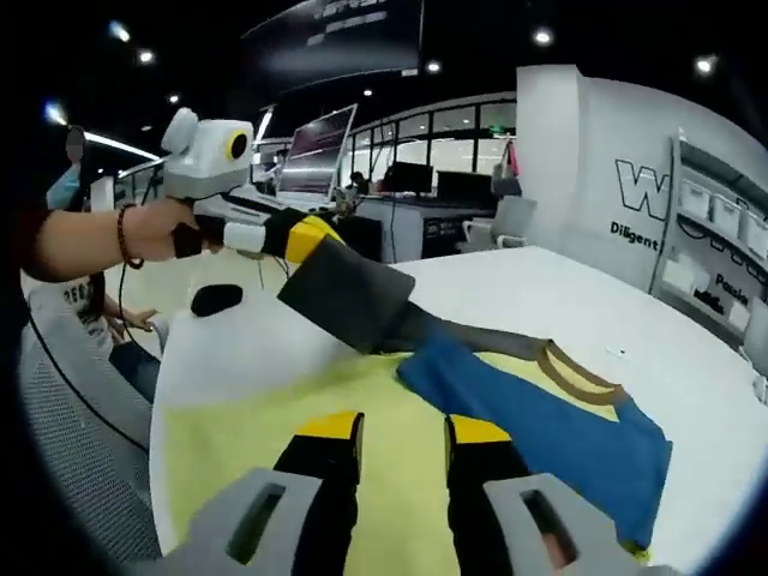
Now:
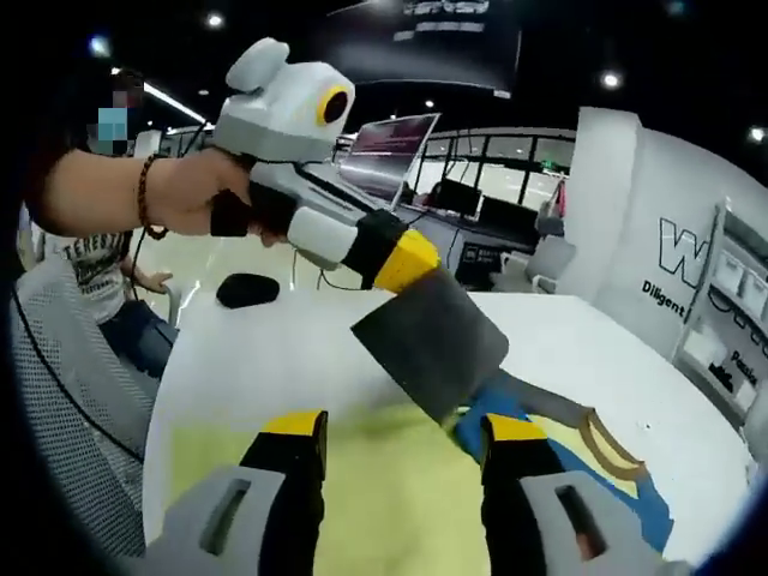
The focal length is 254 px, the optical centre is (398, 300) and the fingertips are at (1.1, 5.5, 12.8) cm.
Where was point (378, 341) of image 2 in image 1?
[306, 304]
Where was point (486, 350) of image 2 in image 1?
[382, 287]
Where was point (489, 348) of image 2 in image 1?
[384, 286]
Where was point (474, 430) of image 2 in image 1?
[418, 371]
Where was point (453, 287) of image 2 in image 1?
[341, 249]
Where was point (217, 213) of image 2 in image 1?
[177, 240]
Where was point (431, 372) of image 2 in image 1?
[350, 317]
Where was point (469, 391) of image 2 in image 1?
[383, 327]
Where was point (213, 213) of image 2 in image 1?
[174, 241]
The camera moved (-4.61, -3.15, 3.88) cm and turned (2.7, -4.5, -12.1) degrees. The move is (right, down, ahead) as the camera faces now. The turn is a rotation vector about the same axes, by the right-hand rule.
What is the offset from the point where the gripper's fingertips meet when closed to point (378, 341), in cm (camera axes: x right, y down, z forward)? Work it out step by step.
In image 1: (306, 304)
Lens distortion: too large to triangulate
Estimated depth: about 13.9 cm
Right of the camera = (x - centre x) * depth / focal length = (378 - 398) * 13.9 / 254 = -1.1 cm
Down from the camera = (y - centre y) * depth / focal length = (341 - 300) * 13.9 / 254 = 2.2 cm
From the fingertips = (right, down, depth) - fingertips = (-1.1, 2.2, 13.9) - (1.1, 5.5, 12.8) = (-2.2, -3.3, 1.1) cm
Would closing now pinch that exact spot? no
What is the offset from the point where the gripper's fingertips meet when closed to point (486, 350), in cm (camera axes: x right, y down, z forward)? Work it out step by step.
In image 1: (382, 287)
Lens distortion: small
Corrected for the turn = (382, 287) rotated by (-2.7, 4.5, 12.1) degrees = (404, 298)
Shift in x = 404 - 486 = -82 px
Pixels from centre = 404 - 398 = 6 px
Depth = (focal length * move right - pixels from centre * move ahead) / shift = (254 * (-4.61) - 6 * 3.88) / (-82) = (-1170.94 - 23.28) / (-82) = -1194.22 / (-82) = 14.6 cm
Right of the camera: about 5.3 cm
Down from the camera: about 3.1 cm
From the fingertips = (right, down, depth) - fingertips = (5.3, 3.1, 14.6) - (1.1, 5.5, 12.8) = (4.2, -2.4, 1.8) cm
Would closing now pinch that exact spot? no
